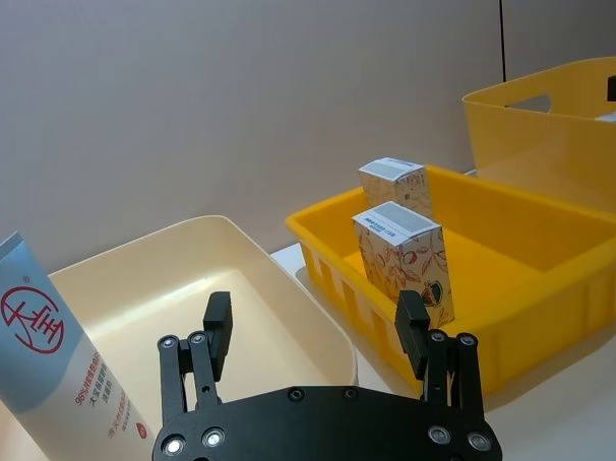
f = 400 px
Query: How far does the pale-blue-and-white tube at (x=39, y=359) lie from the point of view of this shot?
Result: Depth: 7.4 inches.
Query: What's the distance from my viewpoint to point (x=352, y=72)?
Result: 19.0 inches, roughly.
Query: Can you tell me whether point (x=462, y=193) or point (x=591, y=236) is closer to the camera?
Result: Point (x=591, y=236) is nearer the lens.
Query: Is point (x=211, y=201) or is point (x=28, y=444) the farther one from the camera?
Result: Point (x=211, y=201) is the farther one.
